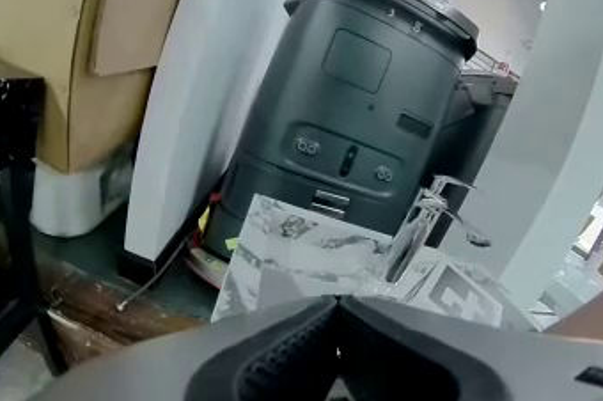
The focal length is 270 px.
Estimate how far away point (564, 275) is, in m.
0.690
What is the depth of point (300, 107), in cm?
66.7
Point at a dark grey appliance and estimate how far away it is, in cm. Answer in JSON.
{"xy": [360, 80], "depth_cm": 66.4}
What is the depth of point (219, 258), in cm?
76.3
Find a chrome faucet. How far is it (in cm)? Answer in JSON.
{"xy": [424, 213], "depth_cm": 35.1}
